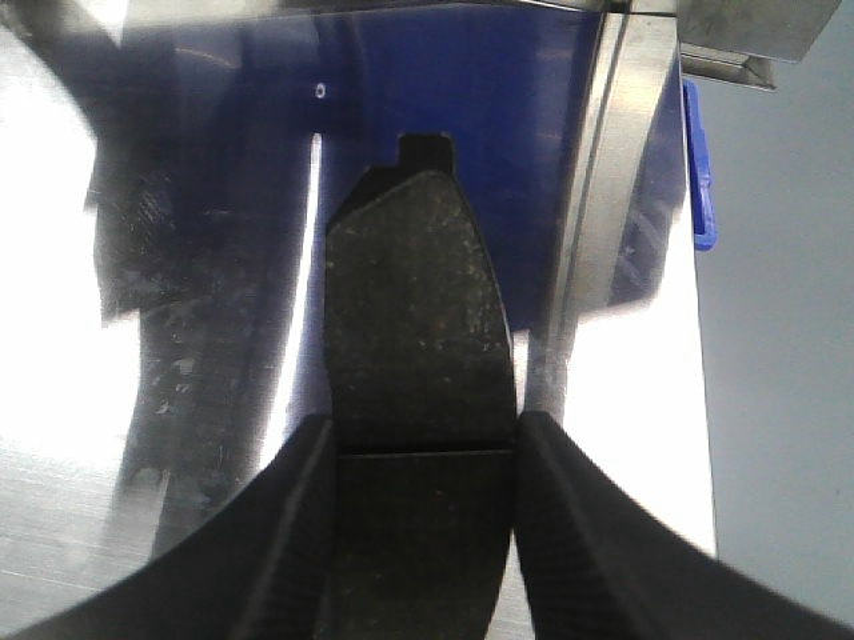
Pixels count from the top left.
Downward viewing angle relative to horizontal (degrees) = 58
